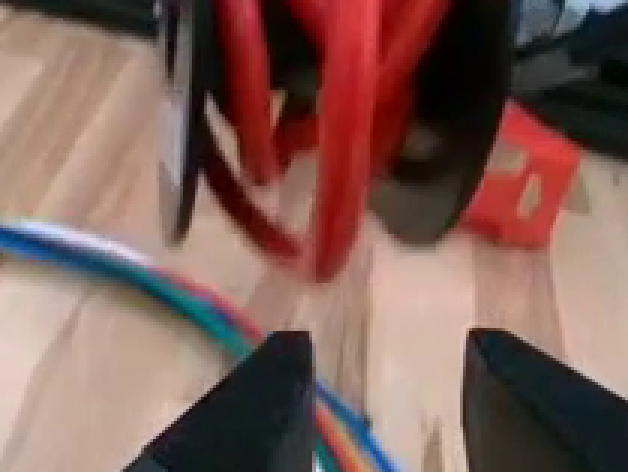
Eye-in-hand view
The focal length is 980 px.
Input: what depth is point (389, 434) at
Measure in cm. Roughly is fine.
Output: Its depth is about 40 centimeters.
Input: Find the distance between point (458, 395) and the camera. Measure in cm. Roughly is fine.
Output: 43 centimeters or so.
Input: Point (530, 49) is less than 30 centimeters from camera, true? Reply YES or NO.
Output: NO
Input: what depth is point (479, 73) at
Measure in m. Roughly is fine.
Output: That's 0.11 meters.
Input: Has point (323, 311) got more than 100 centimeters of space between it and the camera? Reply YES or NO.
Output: NO
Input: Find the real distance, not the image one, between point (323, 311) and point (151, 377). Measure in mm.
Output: My estimate is 95 millimeters.
